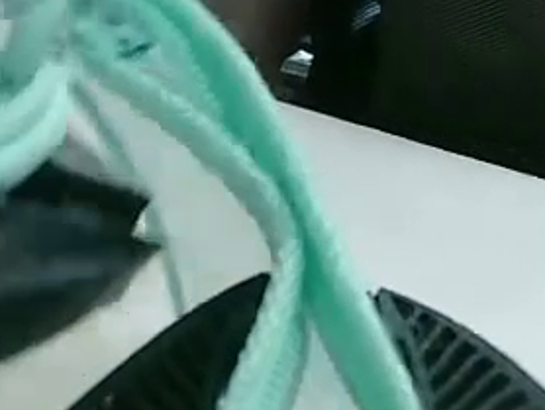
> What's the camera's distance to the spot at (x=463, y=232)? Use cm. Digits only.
40.1
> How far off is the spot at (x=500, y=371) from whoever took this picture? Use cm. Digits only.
11.0
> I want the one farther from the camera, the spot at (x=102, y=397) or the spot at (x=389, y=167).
spot at (x=389, y=167)
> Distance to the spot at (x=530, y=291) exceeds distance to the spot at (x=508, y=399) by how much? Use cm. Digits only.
26.7
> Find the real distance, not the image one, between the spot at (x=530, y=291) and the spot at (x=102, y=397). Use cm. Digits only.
29.6
